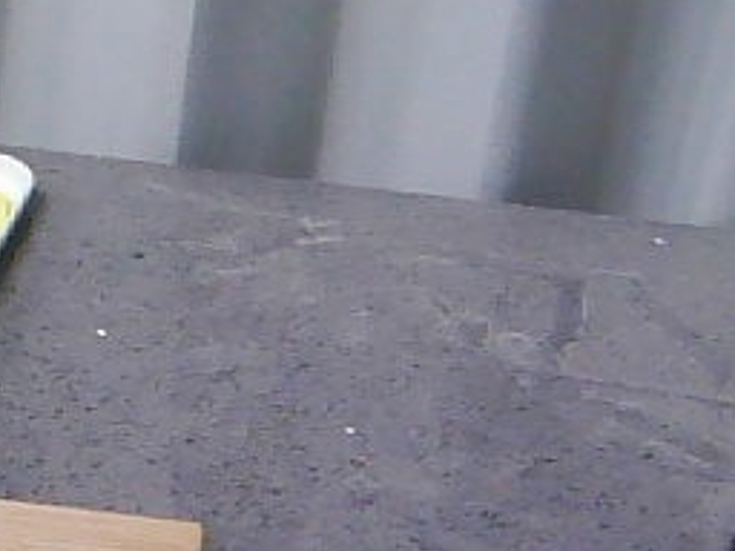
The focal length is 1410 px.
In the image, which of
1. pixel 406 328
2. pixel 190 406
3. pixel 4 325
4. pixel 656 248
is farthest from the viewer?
pixel 656 248

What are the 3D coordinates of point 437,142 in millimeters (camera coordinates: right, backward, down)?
(38, -772, -73)

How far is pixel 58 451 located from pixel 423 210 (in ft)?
0.98

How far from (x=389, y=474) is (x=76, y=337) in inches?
5.87

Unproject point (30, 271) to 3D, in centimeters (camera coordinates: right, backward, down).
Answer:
(-15.1, -62.6, -0.2)

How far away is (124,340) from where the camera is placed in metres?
0.58

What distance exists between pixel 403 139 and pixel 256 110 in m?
0.08

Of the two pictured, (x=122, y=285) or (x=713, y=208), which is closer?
(x=122, y=285)

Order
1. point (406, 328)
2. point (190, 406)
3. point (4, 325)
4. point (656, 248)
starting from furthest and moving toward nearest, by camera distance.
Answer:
point (656, 248) > point (406, 328) > point (4, 325) > point (190, 406)

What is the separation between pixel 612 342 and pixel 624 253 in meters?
0.10

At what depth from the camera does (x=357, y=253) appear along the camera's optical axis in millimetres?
690

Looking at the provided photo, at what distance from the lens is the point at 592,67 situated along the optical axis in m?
0.76

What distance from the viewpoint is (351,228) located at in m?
0.72

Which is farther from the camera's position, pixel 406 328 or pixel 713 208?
pixel 713 208

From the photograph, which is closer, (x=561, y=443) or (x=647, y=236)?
(x=561, y=443)

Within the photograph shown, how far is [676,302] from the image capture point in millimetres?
685

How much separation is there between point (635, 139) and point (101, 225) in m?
0.29

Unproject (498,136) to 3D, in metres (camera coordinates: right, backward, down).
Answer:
(0.070, -0.765, -0.075)

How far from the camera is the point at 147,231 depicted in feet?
2.24

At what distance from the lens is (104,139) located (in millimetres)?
782

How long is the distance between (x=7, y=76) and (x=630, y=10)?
343mm

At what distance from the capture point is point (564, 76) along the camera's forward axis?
0.76 meters

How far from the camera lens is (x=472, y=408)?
569mm
